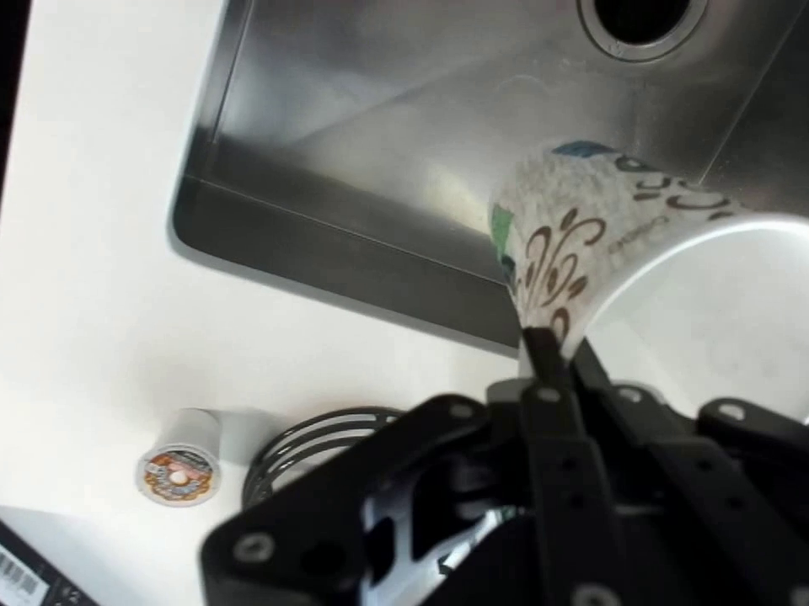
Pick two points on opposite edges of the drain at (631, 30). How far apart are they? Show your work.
Physical size: about 9.3 cm
Opposite edges: (586, 30), (692, 30)
Size in the image = 692 - 586 = 106 px
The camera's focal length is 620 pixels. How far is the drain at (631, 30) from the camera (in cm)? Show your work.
Depth = focal length * physical size / size in the image = 620 * 9.3 / 106 = 54.4 cm
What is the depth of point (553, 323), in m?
0.158
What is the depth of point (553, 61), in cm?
51.5
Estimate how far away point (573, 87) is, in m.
0.527
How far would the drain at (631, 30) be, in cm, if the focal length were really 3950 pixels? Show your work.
Depth = focal length * physical size / size in the image = 3950 * 9.3 / 106 = 346.6 cm
